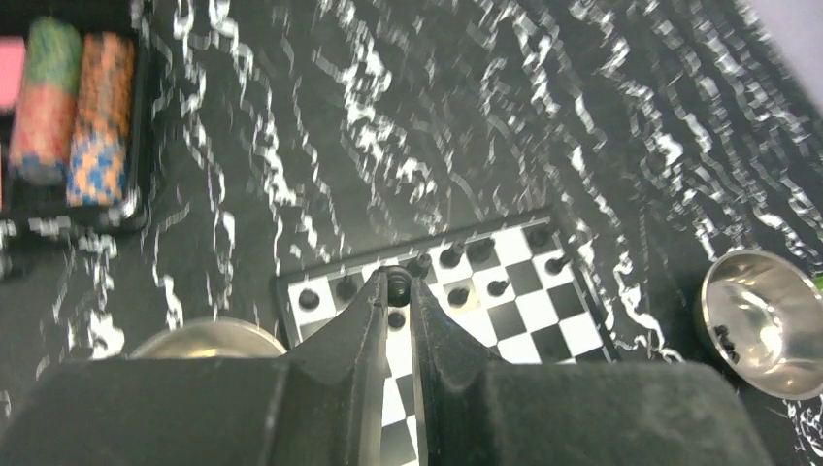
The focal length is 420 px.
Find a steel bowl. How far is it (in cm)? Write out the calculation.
Location: (758, 306)
Opposite edges: (758, 250), (758, 388)
Span in the image = 388 - 250 = 138 px
True span ~ 13.3 cm
Depth = focal length * true span / span in the image = 420 * 13.3 / 138 = 40.5 cm
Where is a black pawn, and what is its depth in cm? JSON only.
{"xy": [449, 256], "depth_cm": 38.4}
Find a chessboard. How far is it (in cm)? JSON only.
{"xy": [504, 279], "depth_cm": 38.7}
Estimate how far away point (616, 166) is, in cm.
47.3
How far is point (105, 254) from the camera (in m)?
0.356
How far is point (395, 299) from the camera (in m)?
0.140
